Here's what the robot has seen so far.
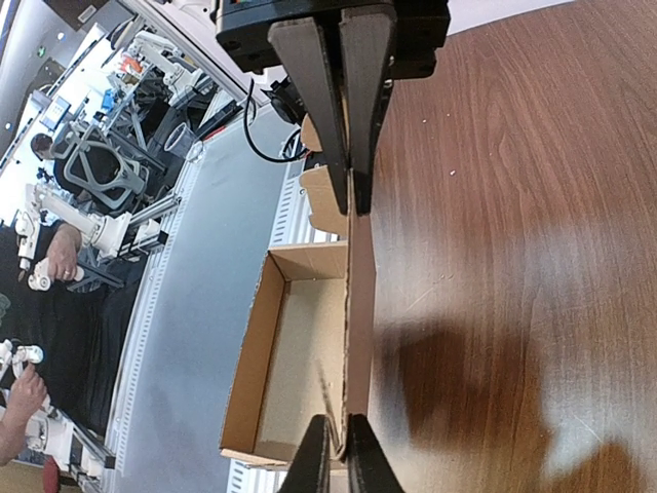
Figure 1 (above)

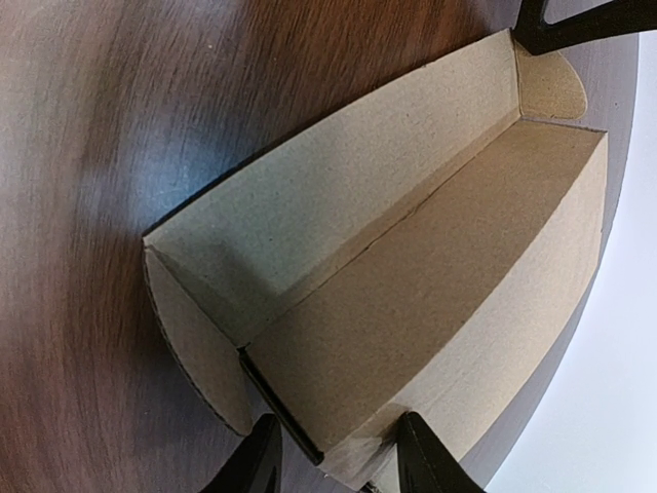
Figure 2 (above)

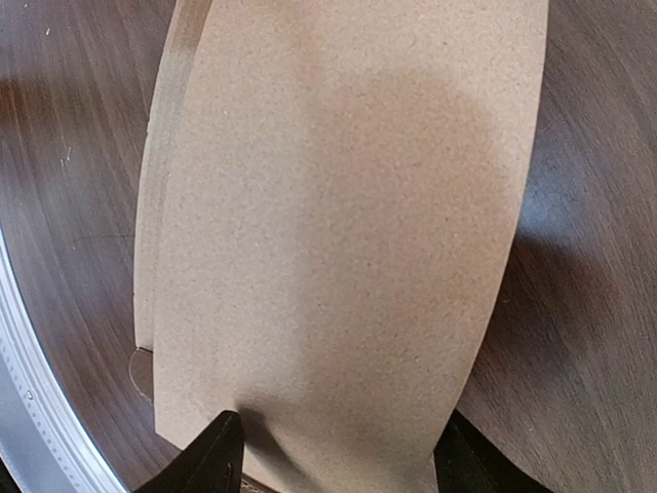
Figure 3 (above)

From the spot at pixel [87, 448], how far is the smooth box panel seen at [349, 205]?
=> approx. 31.7 cm
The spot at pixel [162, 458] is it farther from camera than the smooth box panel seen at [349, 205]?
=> yes
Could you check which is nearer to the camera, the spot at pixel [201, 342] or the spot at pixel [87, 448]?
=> the spot at pixel [201, 342]
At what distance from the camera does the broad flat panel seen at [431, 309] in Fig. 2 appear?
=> approx. 9.8 cm
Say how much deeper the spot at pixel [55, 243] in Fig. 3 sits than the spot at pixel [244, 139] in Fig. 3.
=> approx. 11.0 cm
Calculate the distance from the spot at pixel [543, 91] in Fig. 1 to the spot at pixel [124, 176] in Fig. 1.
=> approx. 270.5 cm
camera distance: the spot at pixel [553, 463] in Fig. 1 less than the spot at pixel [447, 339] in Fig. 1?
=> yes
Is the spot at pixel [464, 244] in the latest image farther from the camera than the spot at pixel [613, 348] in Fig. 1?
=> no
